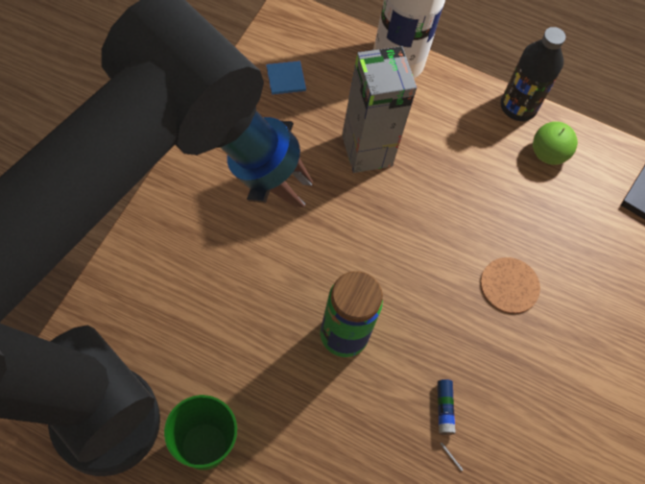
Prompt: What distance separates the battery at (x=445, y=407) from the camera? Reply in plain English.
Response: The depth is 106.4 cm.

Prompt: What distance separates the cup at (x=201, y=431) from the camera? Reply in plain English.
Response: The depth is 104.0 cm.

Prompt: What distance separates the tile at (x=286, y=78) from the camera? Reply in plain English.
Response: The depth is 129.1 cm.

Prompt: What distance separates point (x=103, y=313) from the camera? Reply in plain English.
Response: The depth is 110.2 cm.

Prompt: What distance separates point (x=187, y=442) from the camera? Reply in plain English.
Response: The depth is 103.3 cm.

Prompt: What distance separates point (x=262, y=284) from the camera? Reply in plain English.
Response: The depth is 114.0 cm.

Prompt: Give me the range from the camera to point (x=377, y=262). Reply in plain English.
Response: The depth is 117.0 cm.

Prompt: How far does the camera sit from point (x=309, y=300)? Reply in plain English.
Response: I'd say 113.6 cm.

